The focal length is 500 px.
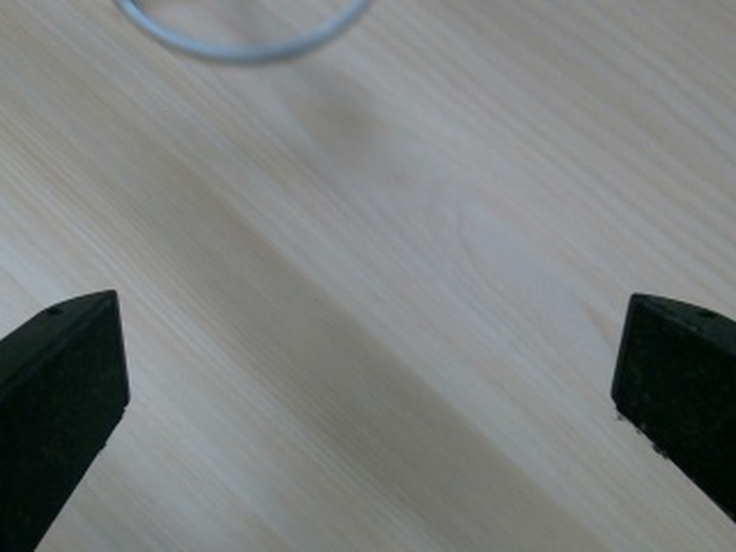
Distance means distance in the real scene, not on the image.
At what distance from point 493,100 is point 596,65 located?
5.3cm

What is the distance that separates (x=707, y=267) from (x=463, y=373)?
118 mm

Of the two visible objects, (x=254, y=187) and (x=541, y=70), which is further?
(x=541, y=70)

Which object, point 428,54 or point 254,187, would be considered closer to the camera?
point 254,187

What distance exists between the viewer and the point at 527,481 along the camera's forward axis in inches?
7.90

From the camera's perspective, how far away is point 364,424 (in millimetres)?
197

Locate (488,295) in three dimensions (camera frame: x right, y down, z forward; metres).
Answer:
(0.049, 0.008, 0.213)

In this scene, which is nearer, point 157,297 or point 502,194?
point 157,297

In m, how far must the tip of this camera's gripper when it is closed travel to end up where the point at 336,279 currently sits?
0.09

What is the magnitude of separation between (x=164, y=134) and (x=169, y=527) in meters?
0.16

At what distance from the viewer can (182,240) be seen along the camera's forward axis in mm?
201

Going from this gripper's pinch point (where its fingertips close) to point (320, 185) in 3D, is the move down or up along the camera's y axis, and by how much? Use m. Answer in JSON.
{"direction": "up", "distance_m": 0.045}

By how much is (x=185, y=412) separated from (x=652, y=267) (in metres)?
0.20

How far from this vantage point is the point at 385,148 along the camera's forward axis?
0.22 metres

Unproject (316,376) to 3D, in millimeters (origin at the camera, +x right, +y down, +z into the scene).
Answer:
(-21, 40, 197)

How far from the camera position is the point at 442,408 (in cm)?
20.2

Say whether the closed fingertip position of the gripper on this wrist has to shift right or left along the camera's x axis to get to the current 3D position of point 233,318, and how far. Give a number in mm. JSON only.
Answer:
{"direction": "left", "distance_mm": 53}

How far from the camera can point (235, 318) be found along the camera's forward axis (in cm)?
19.8

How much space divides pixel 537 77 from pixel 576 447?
0.16 m

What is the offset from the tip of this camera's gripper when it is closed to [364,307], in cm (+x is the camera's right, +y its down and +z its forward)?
(0.0, 0.6, 9.3)

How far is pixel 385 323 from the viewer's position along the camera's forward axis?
0.20 meters

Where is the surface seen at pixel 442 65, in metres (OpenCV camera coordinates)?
(0.033, -0.096, 0.231)

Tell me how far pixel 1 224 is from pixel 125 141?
0.06 m

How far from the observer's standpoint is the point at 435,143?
8.77 inches

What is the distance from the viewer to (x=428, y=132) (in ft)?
0.73
